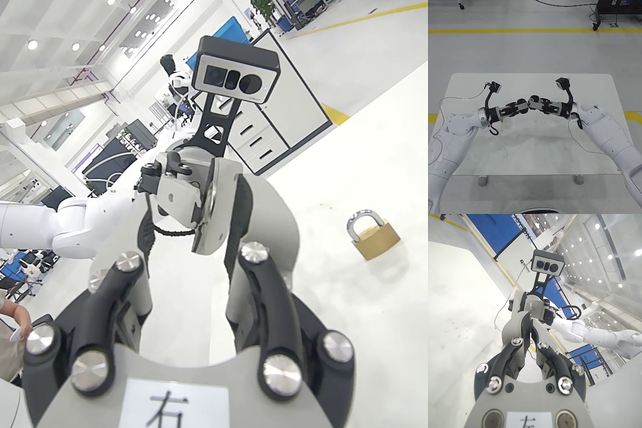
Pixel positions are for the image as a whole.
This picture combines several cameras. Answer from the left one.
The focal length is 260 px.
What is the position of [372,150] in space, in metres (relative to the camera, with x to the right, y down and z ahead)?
(0.267, -0.107, 0.461)

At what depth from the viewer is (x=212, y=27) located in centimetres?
582.5

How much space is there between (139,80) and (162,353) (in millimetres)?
5911

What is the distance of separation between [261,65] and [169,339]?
1.968 meters

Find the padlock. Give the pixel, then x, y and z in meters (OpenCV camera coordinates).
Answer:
[370,235], at (0.176, 0.023, 0.314)

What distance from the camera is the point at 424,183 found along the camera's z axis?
34.7 cm

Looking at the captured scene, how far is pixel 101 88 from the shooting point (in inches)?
229.41

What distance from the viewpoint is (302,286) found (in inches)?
14.65

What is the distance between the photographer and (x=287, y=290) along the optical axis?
8.2cm

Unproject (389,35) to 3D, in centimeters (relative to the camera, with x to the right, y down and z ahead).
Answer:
(189.7, -190.4, 277.6)

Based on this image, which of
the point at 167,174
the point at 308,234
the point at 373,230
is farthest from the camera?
the point at 308,234

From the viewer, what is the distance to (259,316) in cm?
7.7

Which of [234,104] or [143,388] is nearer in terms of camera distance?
[143,388]

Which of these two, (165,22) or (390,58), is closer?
(390,58)

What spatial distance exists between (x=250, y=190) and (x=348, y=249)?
0.306 metres

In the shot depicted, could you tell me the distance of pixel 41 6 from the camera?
346.4cm

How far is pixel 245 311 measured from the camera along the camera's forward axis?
0.087 meters

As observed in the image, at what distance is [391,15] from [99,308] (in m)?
4.501
